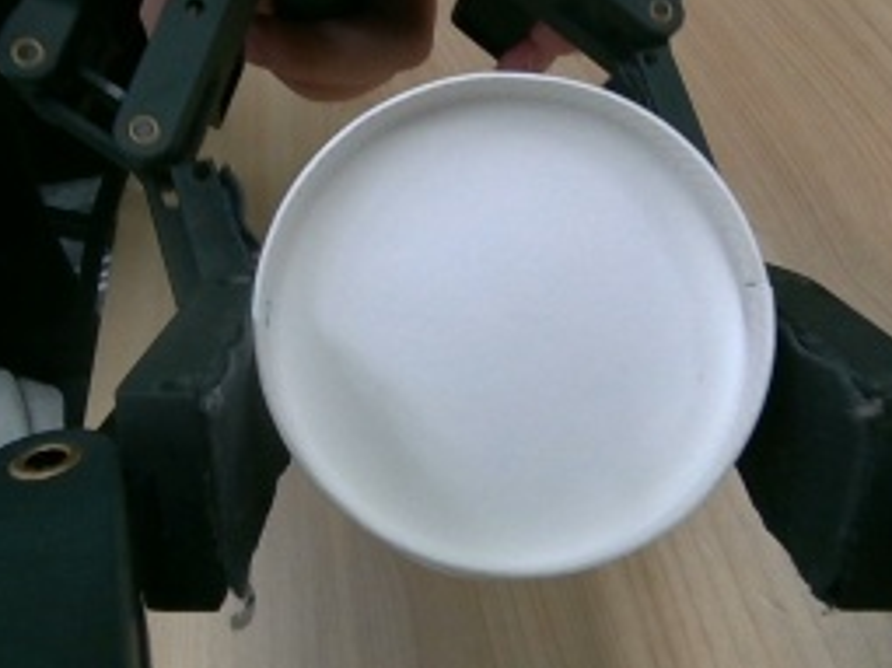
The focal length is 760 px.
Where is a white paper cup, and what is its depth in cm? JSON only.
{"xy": [515, 313], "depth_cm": 8.1}
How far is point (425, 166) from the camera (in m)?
0.082
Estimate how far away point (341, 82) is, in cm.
20.3
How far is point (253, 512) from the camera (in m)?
0.080
